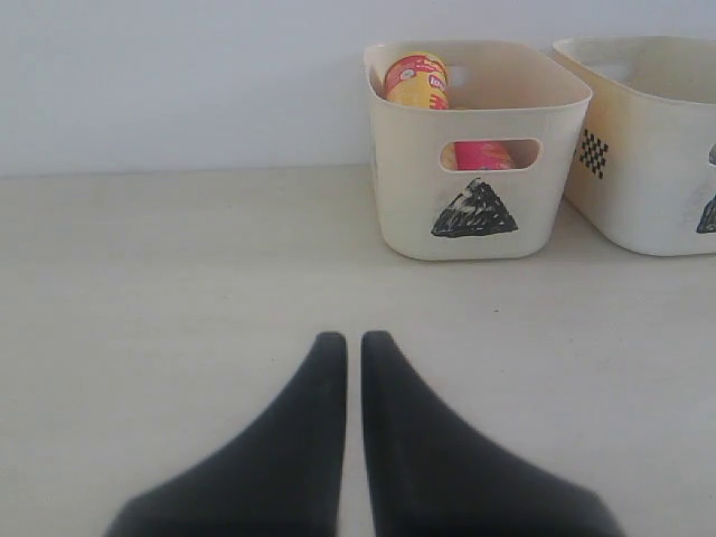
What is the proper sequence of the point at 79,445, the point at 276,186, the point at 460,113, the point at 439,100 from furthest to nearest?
the point at 276,186 → the point at 439,100 → the point at 460,113 → the point at 79,445

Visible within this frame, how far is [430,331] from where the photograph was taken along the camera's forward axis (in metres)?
0.419

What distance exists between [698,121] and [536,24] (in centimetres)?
25.8

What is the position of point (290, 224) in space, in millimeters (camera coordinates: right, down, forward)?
(-68, -20, 567)

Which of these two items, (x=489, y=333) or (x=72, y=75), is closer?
(x=489, y=333)

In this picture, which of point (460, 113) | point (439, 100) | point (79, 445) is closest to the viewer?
point (79, 445)

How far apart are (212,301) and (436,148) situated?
22.1 cm

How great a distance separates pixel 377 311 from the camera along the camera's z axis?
44.1cm

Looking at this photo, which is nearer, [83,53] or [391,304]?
[391,304]

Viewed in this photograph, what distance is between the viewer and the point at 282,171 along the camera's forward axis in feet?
2.231

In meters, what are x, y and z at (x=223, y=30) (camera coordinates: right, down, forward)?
(-0.145, -0.232, 0.606)

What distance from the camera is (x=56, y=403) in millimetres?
365

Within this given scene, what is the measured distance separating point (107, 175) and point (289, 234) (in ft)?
0.915

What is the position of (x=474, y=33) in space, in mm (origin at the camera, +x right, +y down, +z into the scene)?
(135, -238, 627)

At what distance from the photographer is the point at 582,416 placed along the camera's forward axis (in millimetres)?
348

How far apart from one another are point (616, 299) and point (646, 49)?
35.0 centimetres

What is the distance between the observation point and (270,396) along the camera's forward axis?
0.366 m

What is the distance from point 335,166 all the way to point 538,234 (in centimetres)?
28.9

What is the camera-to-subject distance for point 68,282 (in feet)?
1.581

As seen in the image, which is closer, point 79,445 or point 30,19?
point 79,445

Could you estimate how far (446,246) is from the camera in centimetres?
48.7

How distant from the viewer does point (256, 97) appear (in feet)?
2.127

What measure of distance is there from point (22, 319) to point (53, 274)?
0.063m
